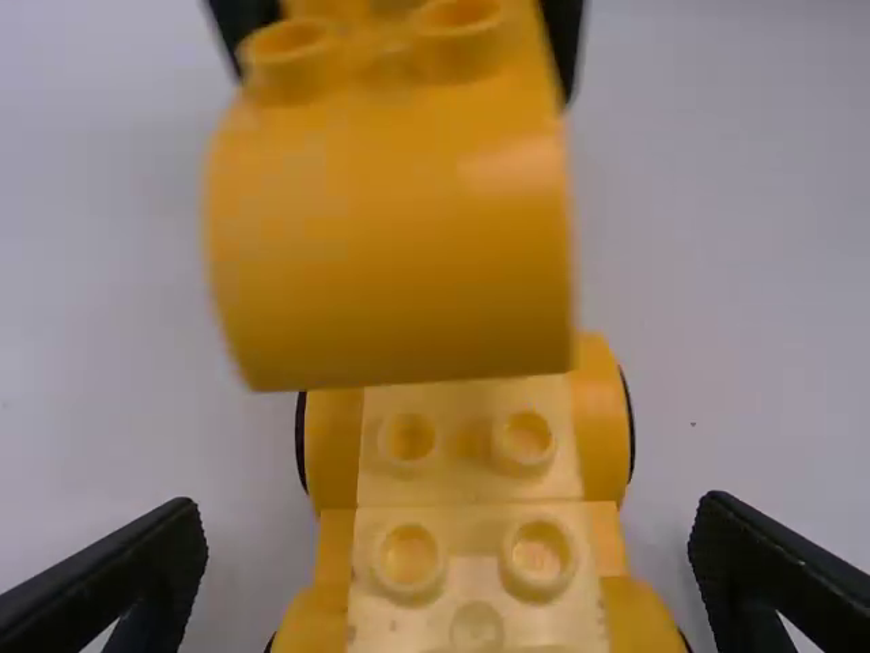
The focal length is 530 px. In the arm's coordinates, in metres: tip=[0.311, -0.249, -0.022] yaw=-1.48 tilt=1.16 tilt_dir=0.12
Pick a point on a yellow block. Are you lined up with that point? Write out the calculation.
Yellow block: at (388, 238)
Going straight down, the gripper lands at: (449, 524)
Offset right in the image ≈ 0.000 m
Offset up in the image ≈ 0.000 m
Image right, in the arm's axes = (cos(yaw), sin(yaw)) = (cos(-1.48), sin(-1.48)) = (0.091, -0.996)
Image up, in the arm's axes = (-sin(yaw), cos(yaw)) = (0.996, 0.091)
Move = offset right × image right + offset up × image up = 0.000 × (0.091, -0.996) + 0.000 × (0.996, 0.091) = (0.000, 0.000) m
New position = tip + move = (0.311, -0.249) + (0.000, 0.000) = (0.311, -0.249) m
Distance to move = √(0.000² + 0.000²) = 0.000 m
Lined up (within 0.02 m)? 0.000 < 0.02, so yes
